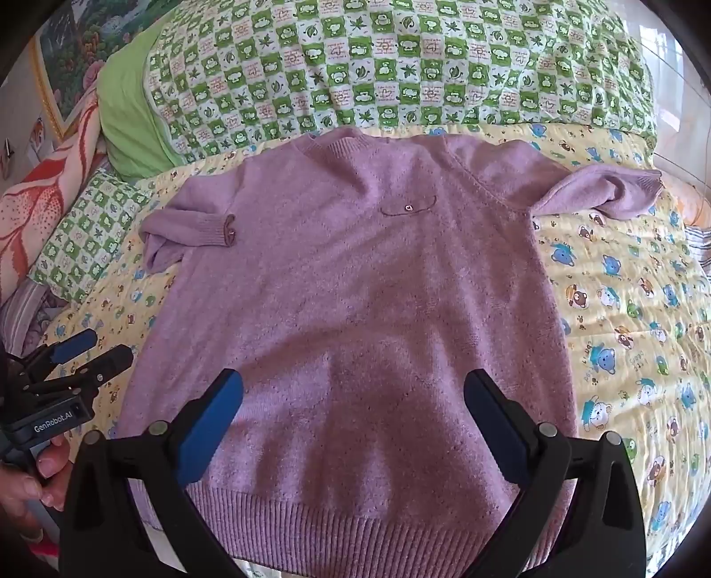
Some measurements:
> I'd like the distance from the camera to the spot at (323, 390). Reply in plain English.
From the viewpoint of this photo, the spot at (323, 390) is 21.7 cm away.
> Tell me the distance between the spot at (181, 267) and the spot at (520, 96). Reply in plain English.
The distance separating the spot at (181, 267) and the spot at (520, 96) is roughly 64.1 cm.
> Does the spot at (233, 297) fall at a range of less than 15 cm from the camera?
no
